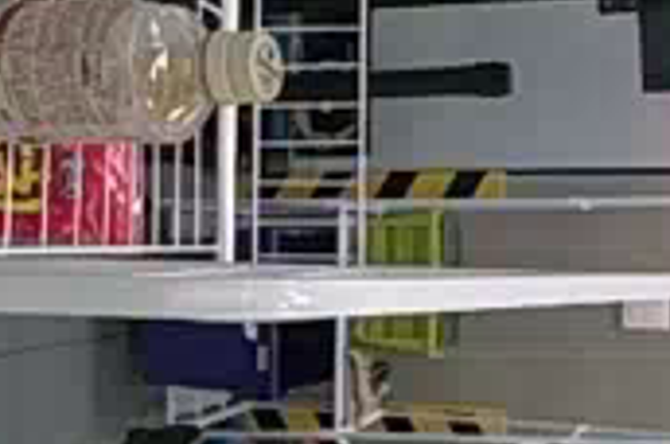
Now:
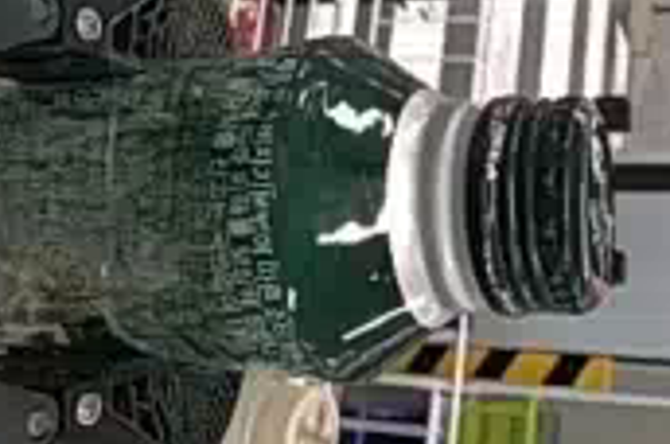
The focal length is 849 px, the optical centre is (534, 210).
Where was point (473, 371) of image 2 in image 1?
[375, 193]
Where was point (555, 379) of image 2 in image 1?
[454, 193]
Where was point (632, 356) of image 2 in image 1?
[525, 167]
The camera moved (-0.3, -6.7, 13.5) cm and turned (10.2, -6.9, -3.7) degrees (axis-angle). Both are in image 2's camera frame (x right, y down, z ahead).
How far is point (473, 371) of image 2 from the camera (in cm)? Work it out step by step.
Match in image 1: (375, 193)
Lens distortion: small
Corrected for the turn = (375, 193) rotated by (-10.2, 6.9, 3.7) degrees = (475, 337)
Parallax in y = 337 − 371 = -34 px
Pixels from centre = 337 − 210 = 127 px
Depth = (focal length × move down − pixels from centre × move ahead) / parallax = (849 × (-6.7) − 127 × 13.5) / (-34) = (-5688.3 − 1714.5) / (-34) = -7402.8 / (-34) = 217.7 cm
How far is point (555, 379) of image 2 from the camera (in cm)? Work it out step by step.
Match in image 1: (454, 193)
Lens distortion: small
Corrected for the turn = (454, 193) rotated by (-10.2, 6.9, 3.7) degrees = (553, 343)
Parallax in y = 343 − 379 = -36 px
Pixels from centre = 343 − 210 = 133 px
Depth = (focal length × move down − pixels from centre × move ahead) / parallax = (849 × (-6.7) − 133 × 13.5) / (-36) = (-5688.3 − 1795.5) / (-36) = -7483.8 / (-36) = 207.9 cm
